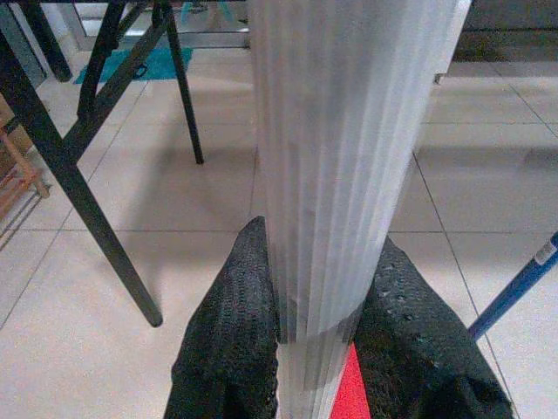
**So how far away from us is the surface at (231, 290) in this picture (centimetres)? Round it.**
7 centimetres

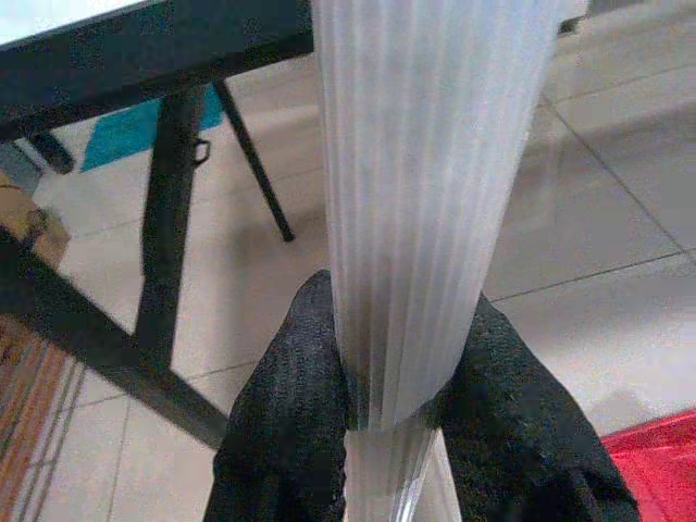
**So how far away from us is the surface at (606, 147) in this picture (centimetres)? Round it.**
100 centimetres

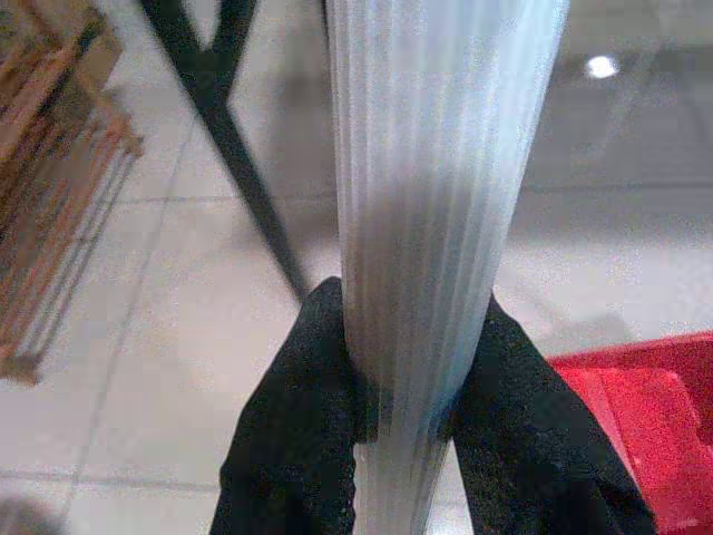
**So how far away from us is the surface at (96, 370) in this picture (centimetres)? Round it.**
82 centimetres

